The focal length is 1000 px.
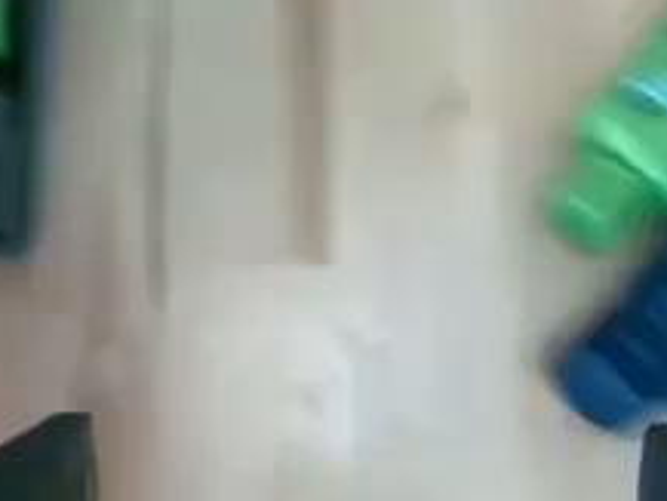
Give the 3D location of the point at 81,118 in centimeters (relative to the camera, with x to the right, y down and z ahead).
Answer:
(-6.5, -3.4, 25.3)

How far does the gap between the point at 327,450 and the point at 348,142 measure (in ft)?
0.26

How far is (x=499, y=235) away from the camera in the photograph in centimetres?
26.2

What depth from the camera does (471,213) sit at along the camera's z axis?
0.26 meters

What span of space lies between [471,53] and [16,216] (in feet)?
0.41

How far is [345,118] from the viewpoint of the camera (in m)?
0.26

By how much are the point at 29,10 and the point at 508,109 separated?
12.7cm

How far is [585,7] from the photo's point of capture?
0.909ft

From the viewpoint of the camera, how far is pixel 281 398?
24.7 centimetres

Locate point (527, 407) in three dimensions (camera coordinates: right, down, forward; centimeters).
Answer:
(4.9, 4.0, 25.5)

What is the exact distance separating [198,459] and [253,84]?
9.7cm

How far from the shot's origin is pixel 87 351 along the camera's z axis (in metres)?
0.24

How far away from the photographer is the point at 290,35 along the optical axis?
0.867 ft

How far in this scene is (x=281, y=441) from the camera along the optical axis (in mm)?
245

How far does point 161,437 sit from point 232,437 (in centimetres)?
1.7

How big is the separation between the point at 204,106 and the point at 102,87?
2.6cm

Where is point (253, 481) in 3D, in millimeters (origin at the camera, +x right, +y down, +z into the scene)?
(-20, 57, 243)

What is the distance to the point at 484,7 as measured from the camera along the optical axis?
0.895ft
